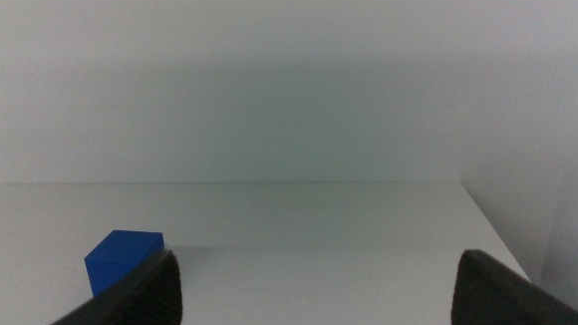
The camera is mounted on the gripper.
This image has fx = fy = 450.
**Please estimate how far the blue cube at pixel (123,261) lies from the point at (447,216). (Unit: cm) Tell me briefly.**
Roughly 38 centimeters in a straight line.

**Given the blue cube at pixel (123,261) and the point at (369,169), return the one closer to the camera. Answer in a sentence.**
Pretty sure it's the blue cube at pixel (123,261).

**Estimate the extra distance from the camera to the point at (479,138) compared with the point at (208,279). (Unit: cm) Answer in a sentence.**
It's 18 centimeters farther away.

